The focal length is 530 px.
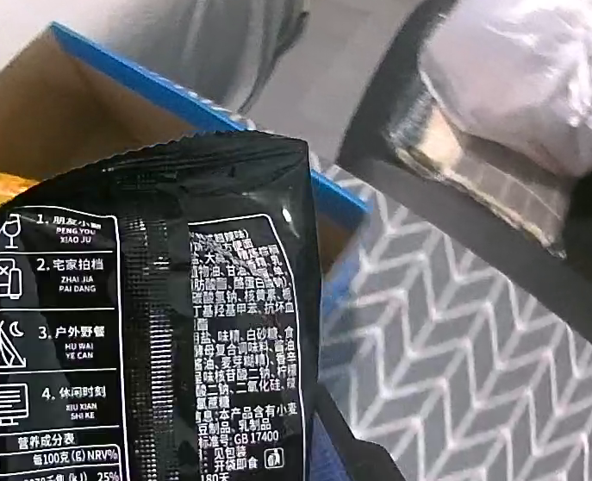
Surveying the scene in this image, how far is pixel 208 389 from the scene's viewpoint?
0.324 feet

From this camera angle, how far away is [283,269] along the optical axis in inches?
4.38

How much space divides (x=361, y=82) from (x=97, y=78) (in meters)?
1.025

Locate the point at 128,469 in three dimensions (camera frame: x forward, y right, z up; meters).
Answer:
(0.089, -0.030, -0.043)

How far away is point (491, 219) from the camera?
1.384 ft

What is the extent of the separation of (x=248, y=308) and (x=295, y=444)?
3.0 centimetres

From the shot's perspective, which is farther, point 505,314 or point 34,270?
point 505,314

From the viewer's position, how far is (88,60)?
288mm

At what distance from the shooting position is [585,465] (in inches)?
11.55

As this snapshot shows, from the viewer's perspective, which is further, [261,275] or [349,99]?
[349,99]

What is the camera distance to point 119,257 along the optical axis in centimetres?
9.7

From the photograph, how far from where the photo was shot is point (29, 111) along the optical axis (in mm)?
305

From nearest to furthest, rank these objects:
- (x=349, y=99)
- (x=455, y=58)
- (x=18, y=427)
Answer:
(x=18, y=427), (x=455, y=58), (x=349, y=99)

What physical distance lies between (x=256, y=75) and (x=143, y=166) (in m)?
1.134

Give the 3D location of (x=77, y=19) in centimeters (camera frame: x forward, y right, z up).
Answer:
(75.6, -33.3, 36.5)

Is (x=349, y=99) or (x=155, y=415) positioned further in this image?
(x=349, y=99)

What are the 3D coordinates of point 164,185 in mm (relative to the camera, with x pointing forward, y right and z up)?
(104, -26, 11)

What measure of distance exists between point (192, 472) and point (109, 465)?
0.016m

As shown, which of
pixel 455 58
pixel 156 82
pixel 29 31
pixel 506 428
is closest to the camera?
pixel 156 82

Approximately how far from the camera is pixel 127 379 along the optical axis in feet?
0.303

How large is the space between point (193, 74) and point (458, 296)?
82.2 cm

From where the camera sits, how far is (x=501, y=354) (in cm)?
32.0

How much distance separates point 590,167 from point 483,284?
329 mm
